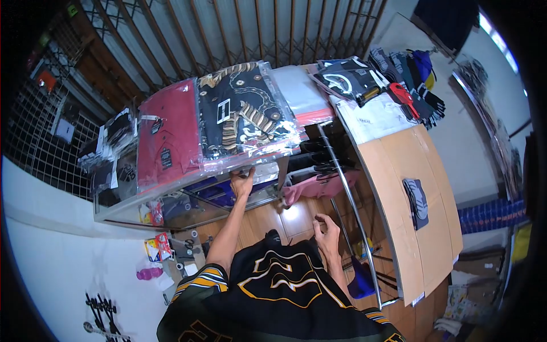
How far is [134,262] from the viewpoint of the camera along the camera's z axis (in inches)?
32.34

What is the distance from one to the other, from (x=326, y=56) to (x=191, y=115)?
5.802 feet

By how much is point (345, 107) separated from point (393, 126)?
260 millimetres

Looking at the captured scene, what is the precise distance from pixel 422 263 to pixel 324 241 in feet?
1.630

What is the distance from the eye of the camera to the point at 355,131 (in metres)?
0.639

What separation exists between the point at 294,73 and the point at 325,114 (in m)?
0.348

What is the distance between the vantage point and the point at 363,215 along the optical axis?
1.456m

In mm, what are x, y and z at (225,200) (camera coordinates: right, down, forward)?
(-277, 155, 1066)

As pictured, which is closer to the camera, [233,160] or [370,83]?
[233,160]

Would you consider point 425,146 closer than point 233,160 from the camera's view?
No

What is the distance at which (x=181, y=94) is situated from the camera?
51.9cm

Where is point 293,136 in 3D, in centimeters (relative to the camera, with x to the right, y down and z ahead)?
(7.0, -11.6, 50.7)

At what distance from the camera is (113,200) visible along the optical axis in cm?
76.7

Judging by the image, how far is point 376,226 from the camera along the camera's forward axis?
1414mm

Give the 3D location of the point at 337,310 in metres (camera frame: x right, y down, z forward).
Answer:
(0.112, 0.224, 0.210)

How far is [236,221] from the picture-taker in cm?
51.9

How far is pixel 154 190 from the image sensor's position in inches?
17.91

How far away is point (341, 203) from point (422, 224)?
986mm

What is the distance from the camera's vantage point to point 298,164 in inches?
37.01

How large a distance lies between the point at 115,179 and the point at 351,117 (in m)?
1.032
